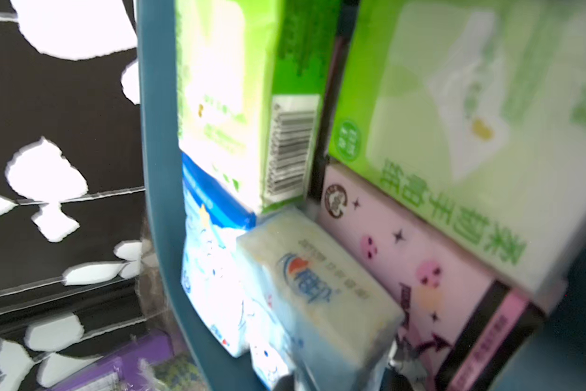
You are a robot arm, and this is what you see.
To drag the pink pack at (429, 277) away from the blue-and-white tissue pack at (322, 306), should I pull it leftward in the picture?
no
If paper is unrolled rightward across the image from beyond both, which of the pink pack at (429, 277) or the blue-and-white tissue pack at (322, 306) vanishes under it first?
the blue-and-white tissue pack
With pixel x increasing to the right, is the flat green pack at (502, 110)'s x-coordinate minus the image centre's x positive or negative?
positive
